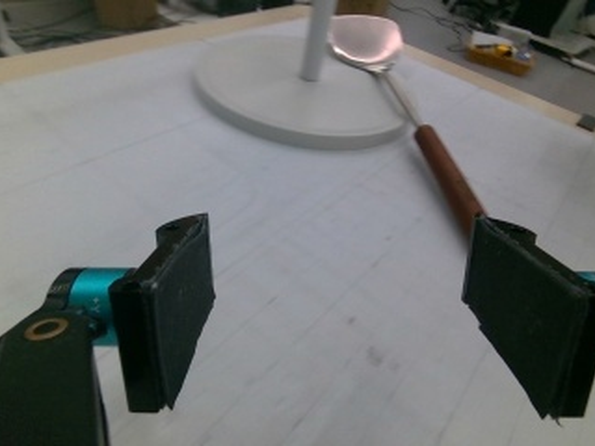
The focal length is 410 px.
How far does pixel (473, 19) lie from the point of view of this shot (mm)? Digits only.
3158
Could you work out the distance between pixel (64, 292) and pixel (473, 19) (mm)? Digits only.
3764
What's the depth to pixel (6, 153) (mm)? Digits only.
254
